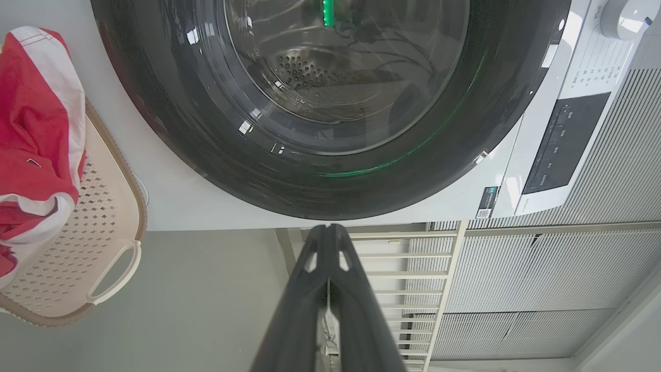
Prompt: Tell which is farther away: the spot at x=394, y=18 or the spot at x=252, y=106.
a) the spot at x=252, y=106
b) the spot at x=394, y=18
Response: a)

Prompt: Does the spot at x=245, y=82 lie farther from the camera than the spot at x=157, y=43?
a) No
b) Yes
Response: b)

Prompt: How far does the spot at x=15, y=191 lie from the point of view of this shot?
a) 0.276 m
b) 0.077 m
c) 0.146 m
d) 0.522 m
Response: a)

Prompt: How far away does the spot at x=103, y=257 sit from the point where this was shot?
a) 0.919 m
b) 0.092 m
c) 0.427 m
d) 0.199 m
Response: c)

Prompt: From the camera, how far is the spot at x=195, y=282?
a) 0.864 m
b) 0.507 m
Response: a)

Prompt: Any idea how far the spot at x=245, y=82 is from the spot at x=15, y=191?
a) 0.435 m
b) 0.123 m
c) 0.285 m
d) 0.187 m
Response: c)

